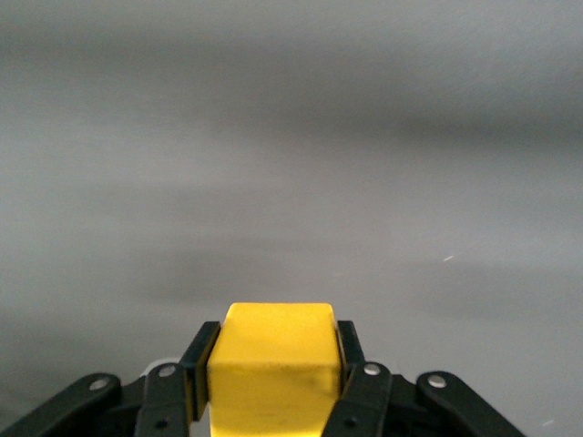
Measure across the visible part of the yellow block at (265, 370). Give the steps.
Real size ≈ 4.6 cm
Opposite edges: (208, 370), (340, 370)
Size in pixels = 340 − 208 = 132 px
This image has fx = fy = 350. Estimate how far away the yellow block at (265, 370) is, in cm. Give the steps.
Depth = focal length × real size ÷ size in pixels = 350 × 4.6 ÷ 132 = 12.2 cm
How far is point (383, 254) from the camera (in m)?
0.377
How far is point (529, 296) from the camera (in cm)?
37.3
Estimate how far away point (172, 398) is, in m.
0.096
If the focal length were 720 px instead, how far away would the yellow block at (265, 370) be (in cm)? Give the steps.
Depth = focal length × real size ÷ size in pixels = 720 × 4.6 ÷ 132 = 25.1 cm
